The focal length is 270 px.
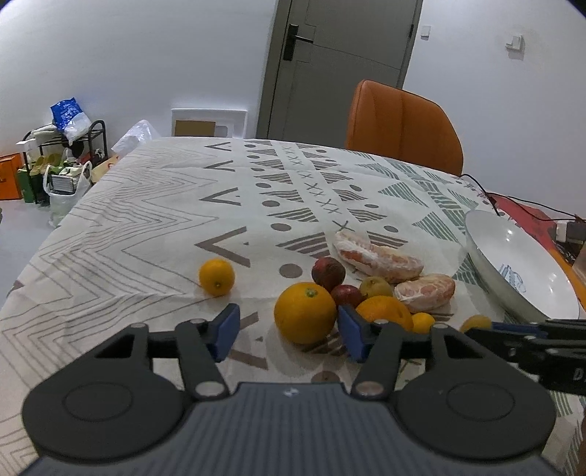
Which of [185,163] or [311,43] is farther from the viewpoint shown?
[311,43]

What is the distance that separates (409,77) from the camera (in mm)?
1399

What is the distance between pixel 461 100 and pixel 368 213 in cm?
125.9

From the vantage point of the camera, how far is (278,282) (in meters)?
0.202

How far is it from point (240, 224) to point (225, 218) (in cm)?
1.7

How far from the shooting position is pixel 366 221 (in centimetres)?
28.3

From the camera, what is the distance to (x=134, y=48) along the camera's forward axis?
1.071 m

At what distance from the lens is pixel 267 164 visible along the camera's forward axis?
371mm

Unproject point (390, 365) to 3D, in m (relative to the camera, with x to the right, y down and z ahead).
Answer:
(0.029, 0.035, 0.069)

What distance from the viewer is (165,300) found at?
16.6 cm

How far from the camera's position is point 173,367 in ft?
0.428

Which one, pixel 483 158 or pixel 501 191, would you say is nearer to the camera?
pixel 501 191

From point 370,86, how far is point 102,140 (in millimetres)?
1594

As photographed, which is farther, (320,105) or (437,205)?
(320,105)

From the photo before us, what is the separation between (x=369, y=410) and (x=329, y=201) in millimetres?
271

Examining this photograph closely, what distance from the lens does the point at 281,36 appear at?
121.6 cm

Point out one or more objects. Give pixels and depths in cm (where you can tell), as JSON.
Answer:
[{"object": "patterned tablecloth", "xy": [147, 226], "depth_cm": 21.8}, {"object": "large orange", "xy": [305, 313], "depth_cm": 15.2}, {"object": "orange chair", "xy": [403, 124], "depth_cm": 74.8}, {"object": "black cable", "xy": [531, 210]}, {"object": "greenish fruit", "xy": [375, 287], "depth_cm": 18.6}]

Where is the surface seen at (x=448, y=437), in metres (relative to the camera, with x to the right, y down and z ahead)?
(0.032, 0.040, 0.038)
